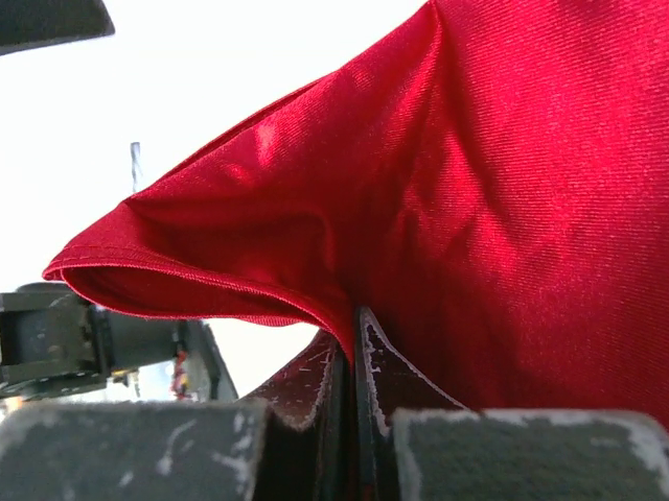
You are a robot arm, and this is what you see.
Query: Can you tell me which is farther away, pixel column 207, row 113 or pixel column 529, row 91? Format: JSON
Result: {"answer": "pixel column 207, row 113"}
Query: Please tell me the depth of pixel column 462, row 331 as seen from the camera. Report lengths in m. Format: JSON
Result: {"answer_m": 0.122}
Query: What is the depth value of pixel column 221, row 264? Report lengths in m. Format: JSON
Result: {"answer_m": 0.129}
